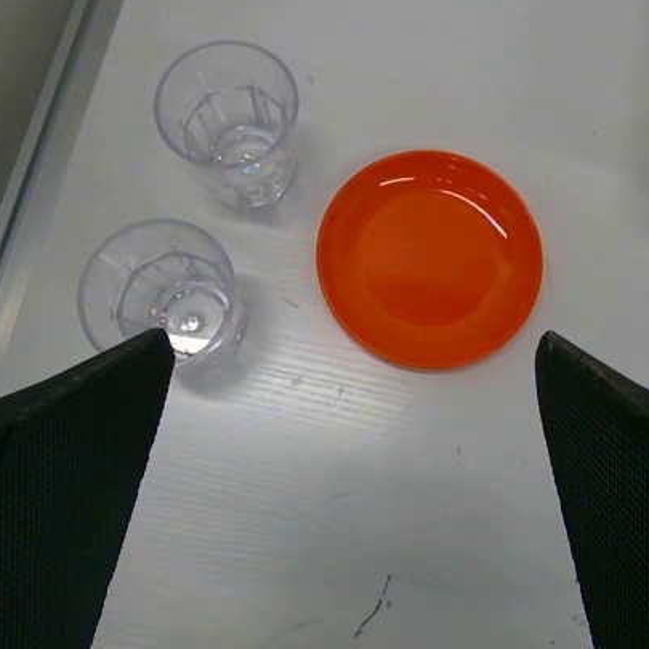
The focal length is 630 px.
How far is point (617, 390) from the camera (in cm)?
10.4
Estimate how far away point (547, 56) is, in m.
0.477
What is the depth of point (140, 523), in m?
0.383
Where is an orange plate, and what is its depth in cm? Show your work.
Location: (430, 247)
Endpoints: (318, 260), (542, 260)
Apparent size = 542 - 318 = 224 px
Physical size ≈ 15.1 cm
Distance from the camera = focal length * physical size / apparent size = 630 * 15.1 / 224 = 42.5 cm
